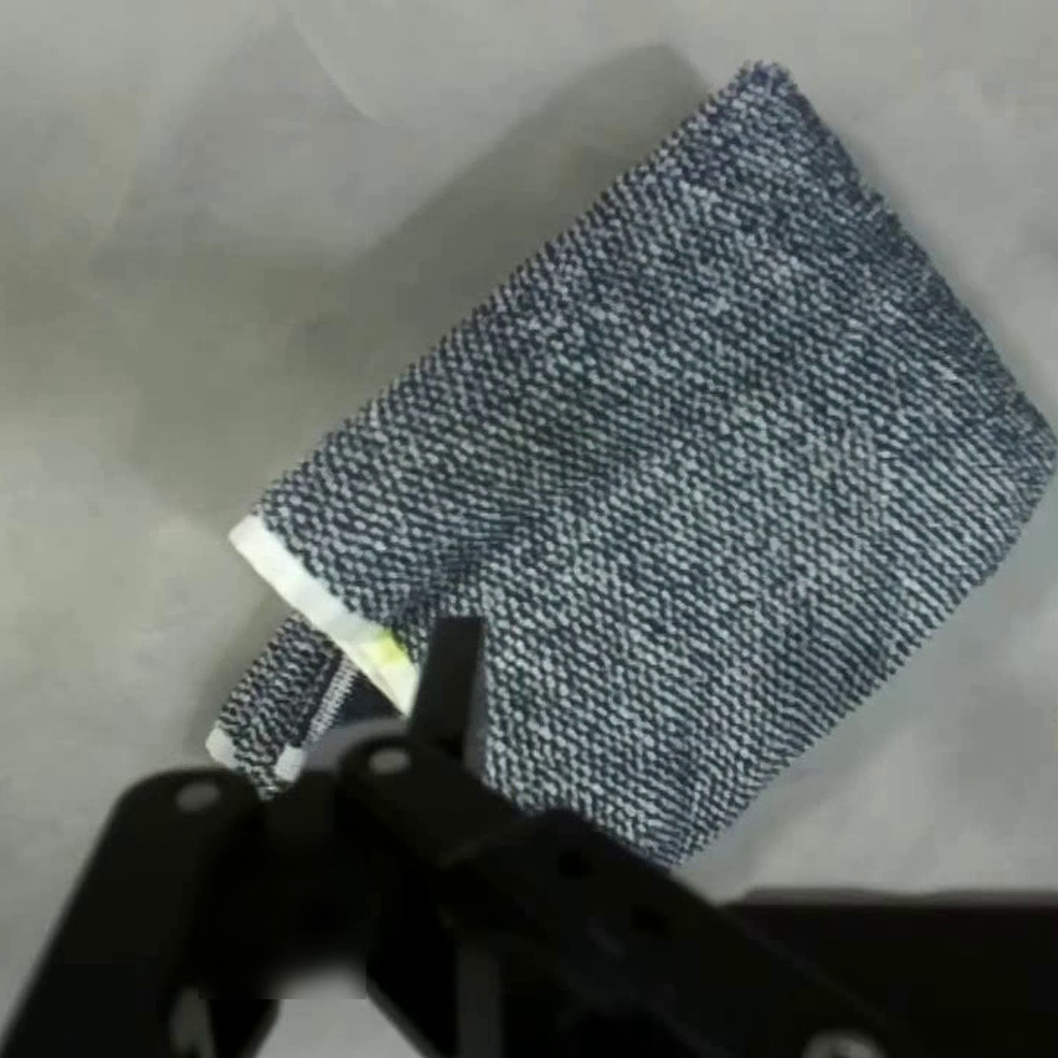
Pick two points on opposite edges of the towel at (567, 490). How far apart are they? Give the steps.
Actual size ≈ 13.9 cm
Edges: (439, 344), (799, 753)
Size in the image = √((799 − 439)² + (753 − 344)²) = 545 px
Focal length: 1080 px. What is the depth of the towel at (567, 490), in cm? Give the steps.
Depth = focal length × actual size ÷ size in the image = 1080 × 13.9 ÷ 545 = 27.5 cm
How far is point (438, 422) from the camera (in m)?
0.24
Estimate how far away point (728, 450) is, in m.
0.26
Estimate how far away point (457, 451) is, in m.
0.24
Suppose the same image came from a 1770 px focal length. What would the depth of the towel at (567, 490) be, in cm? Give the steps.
Depth = focal length × actual size ÷ size in the image = 1770 × 13.9 ÷ 545 = 45.1 cm
